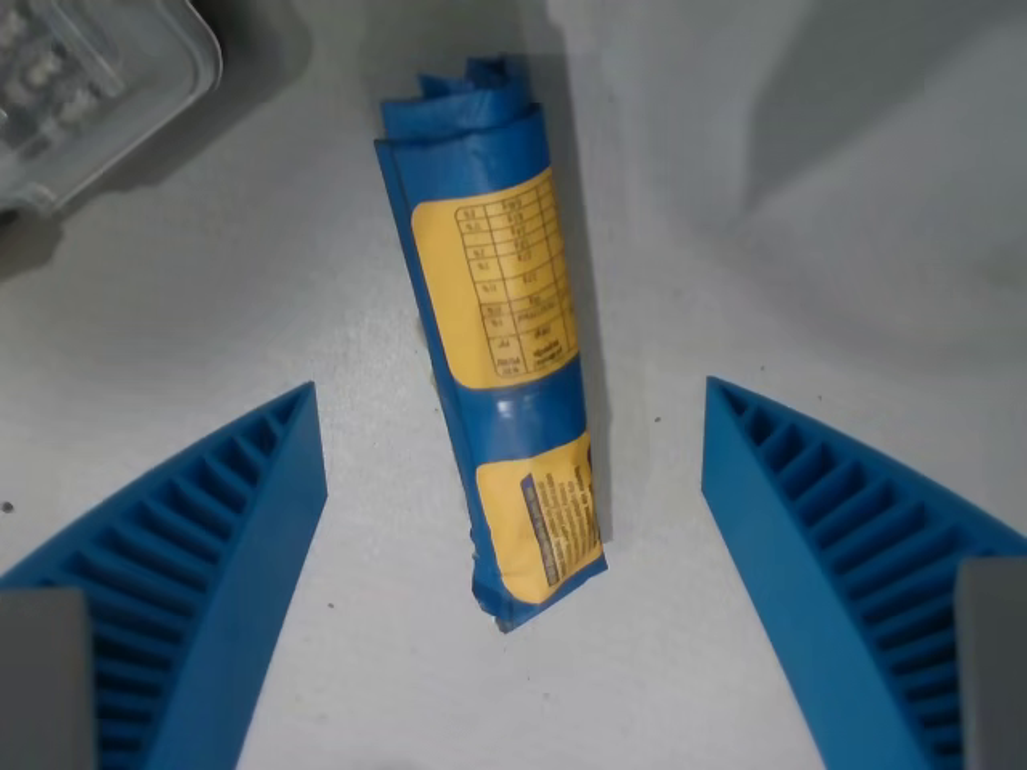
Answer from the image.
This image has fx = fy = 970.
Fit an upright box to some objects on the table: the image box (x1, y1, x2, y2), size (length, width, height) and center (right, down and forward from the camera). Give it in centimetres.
- blue folded snack wrapper: [375, 58, 607, 630], [14.6, 3.8, 2.9], [-0.2, -0.6, 25.3] cm

